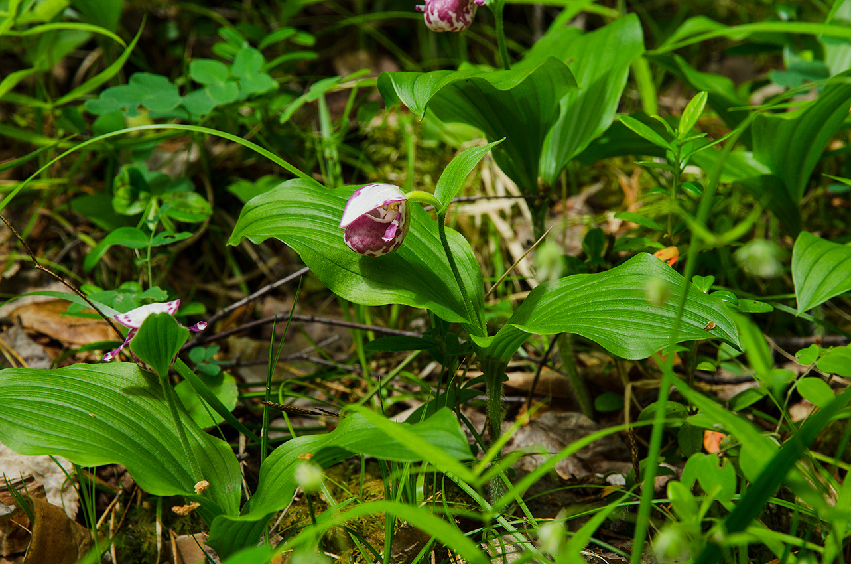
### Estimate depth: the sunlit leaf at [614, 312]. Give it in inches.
10 in.

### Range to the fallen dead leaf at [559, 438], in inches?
14 in.

